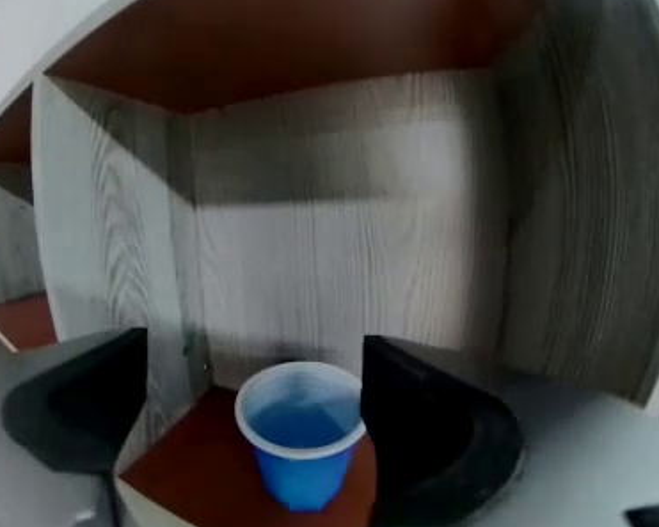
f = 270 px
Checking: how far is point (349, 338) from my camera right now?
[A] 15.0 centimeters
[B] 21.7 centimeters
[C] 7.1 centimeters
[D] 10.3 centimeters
[B]
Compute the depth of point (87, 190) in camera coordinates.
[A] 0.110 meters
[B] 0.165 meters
[A]
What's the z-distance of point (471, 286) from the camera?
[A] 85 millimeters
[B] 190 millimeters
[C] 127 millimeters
[B]
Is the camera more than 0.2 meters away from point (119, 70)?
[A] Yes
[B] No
[B]
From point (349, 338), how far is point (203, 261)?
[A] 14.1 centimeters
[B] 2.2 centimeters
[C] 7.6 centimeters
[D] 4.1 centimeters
[A]
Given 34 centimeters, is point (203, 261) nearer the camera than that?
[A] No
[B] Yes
[B]
